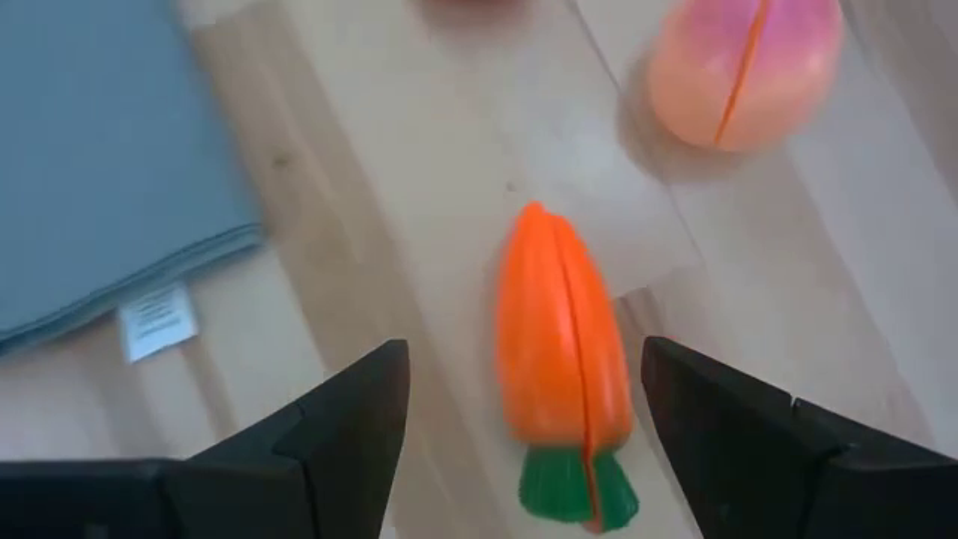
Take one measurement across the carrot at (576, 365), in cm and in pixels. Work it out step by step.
True size ≈ 3.5 cm
Edges: (499, 377), (625, 358)
Size in the image = √((625 − 499)² + (377 − 358)²) = 127 px
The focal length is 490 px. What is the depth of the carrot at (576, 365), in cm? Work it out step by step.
Distance = focal length × true size ÷ size in the image = 490 × 3.5 ÷ 127 = 13.5 cm
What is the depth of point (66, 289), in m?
0.153
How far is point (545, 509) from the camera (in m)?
0.131
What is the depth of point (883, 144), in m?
0.168
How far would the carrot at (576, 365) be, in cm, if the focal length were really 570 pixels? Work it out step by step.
Distance = focal length × true size ÷ size in the image = 570 × 3.5 ÷ 127 = 15.7 cm
